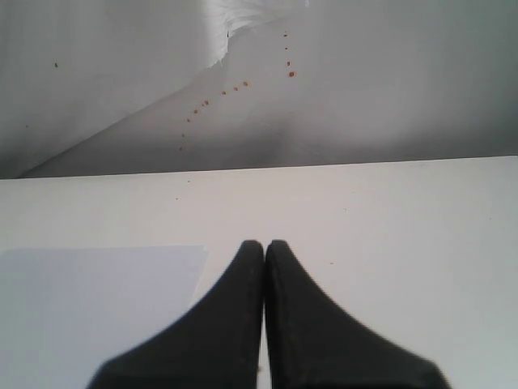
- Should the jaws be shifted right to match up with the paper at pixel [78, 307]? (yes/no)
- No.
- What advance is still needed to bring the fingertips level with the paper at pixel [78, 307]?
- 28.8 centimeters.
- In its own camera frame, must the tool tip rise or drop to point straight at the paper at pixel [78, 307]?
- Down.
